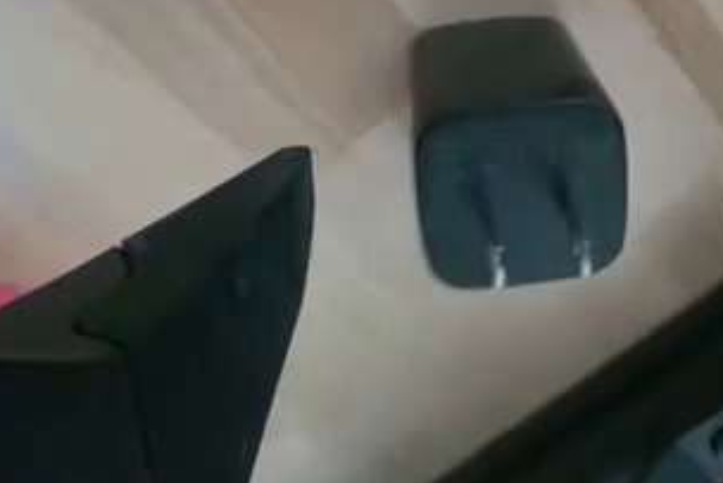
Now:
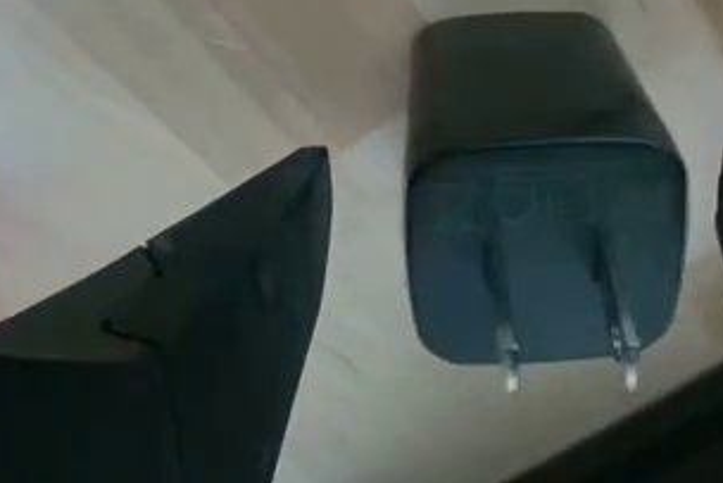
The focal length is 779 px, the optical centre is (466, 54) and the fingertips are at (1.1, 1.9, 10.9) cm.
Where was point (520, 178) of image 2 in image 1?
[497, 135]
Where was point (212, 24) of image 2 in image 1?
[247, 41]
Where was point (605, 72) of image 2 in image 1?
[562, 59]
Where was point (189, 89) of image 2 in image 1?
[227, 93]
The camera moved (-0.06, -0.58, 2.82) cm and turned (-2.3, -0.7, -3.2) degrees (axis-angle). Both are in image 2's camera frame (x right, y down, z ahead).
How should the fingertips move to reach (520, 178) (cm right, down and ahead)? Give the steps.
Match in image 1: (497, 135)
Lens distortion: small
Without the rotation = (497, 135) rotated by (2.3, 0.7, 3.2) degrees = (503, 105)
Shift in y = 105 - 178 = -73 px
Pixels from centre = 105 - 54 = 51 px
Depth = (focal length * move down - pixels from centre * move ahead) / shift = (779 * (-0.58) - 51 * 2.82) / (-73) = (-451.82 - 143.82) / (-73) = -595.64 / (-73) = 8.2 cm
Right of the camera = (x - centre x) * depth / focal length = (520 - 466) * 8.2 / 779 = 0.6 cm
Down from the camera = (y - centre y) * depth / focal length = (178 - 54) * 8.2 / 779 = 1.3 cm
From the fingertips = (right, down, depth) - fingertips = (0.6, 1.3, 8.2) - (1.1, 1.9, 10.9) = (-0.5, -0.6, -2.7) cm
Would closing now pinch that exact spot? maybe
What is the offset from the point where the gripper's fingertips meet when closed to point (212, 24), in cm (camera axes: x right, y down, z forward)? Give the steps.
Match in image 1: (247, 41)
Lens distortion: small
Without the rotation = (247, 41) rotated by (2.3, 0.7, 3.2) degrees = (259, -2)
Shift in x = 259 - 212 = 47 px
Pixels from centre = 259 - 466 = -207 px
Depth = (focal length * move right - pixels from centre * move ahead) / shift = (779 * (-0.06) - (-207) * 2.82) / 47 = (-46.74 - (-583.74)) / 47 = 537 / 47 = 11.4 cm
Right of the camera = (x - centre x) * depth / focal length = (212 - 466) * 11.4 / 779 = -3.7 cm
Down from the camera = (y - centre y) * depth / focal length = (24 - 54) * 11.4 / 779 = -0.4 cm
From the fingertips = (right, down, depth) - fingertips = (-3.7, -0.4, 11.4) - (1.1, 1.9, 10.9) = (-4.8, -2.3, 0.5) cm
Would closing now pinch that exact spot? no
